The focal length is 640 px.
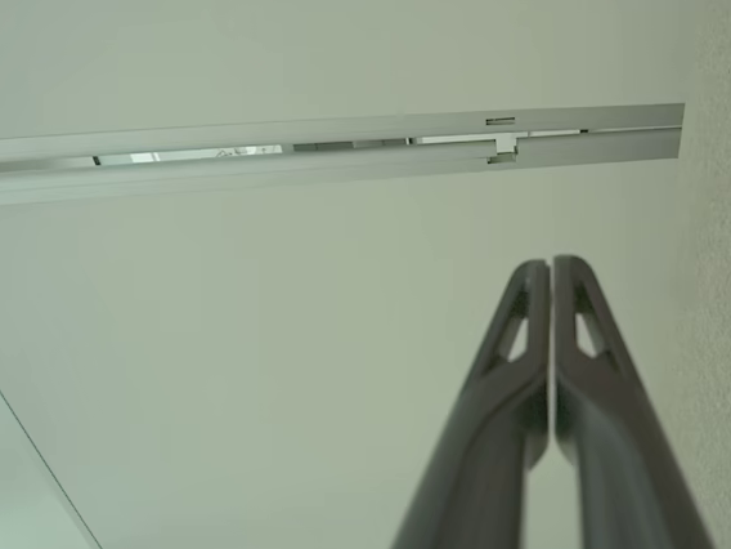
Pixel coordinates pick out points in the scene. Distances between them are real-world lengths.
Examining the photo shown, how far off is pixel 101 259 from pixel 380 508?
2.080 ft

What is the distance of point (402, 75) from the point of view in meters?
0.735

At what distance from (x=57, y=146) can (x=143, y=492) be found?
2.159ft

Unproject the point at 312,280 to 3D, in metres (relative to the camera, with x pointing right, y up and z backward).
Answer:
(-0.069, -0.007, -0.927)

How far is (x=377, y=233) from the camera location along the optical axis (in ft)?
2.845

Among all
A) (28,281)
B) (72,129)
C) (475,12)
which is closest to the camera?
(475,12)

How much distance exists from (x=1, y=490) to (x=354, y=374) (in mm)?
679

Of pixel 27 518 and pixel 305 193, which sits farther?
pixel 27 518

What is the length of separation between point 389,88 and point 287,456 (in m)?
0.675

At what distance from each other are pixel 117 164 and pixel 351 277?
1.038 feet

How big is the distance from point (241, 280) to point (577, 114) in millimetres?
508

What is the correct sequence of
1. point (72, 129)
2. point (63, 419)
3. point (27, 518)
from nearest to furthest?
point (72, 129)
point (63, 419)
point (27, 518)

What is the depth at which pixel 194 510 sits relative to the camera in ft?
4.153

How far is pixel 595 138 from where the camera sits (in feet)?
2.418

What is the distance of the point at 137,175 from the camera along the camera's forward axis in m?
0.859

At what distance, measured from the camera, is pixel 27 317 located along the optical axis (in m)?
1.037

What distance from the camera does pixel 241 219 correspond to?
0.886 metres

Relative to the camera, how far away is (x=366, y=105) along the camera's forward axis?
2.511 feet

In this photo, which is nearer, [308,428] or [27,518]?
[308,428]

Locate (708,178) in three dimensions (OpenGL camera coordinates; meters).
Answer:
(0.190, 0.053, -0.323)

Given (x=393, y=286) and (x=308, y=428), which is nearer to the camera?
(x=393, y=286)

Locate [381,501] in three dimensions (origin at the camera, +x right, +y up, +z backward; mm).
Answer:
(34, -406, -1198)

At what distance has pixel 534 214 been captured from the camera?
2.672 feet
